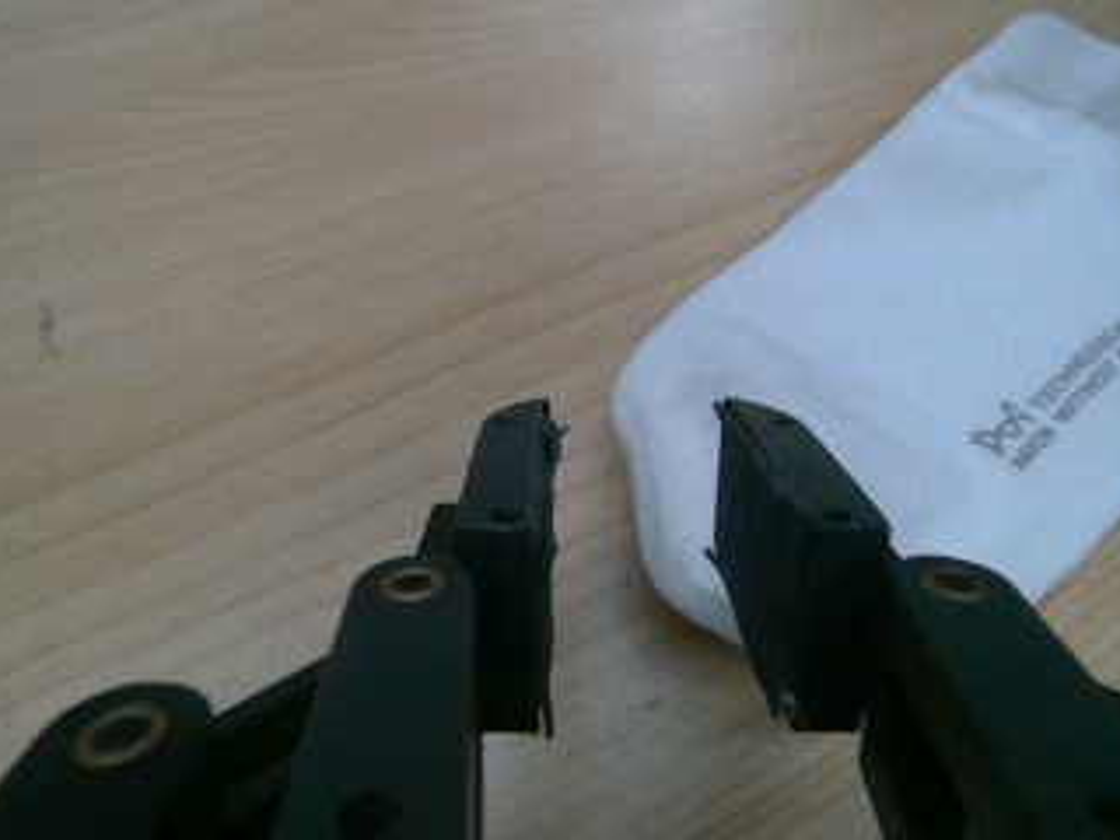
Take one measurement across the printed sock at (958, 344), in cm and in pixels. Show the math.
Real size ≈ 8.4 cm
Edges: (825, 189), (1112, 524)
Size in the image = √((1112 - 825)² + (524 - 189)²) = 441 px
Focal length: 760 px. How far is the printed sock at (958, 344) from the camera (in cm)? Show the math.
Distance from the camera = focal length · real size / size in the image = 760 · 8.4 / 441 = 14.5 cm
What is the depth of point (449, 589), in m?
0.069
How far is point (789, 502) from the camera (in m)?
0.077
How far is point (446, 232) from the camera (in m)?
0.168
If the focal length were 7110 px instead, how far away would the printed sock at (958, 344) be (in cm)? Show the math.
Distance from the camera = focal length · real size / size in the image = 7110 · 8.4 / 441 = 135.4 cm
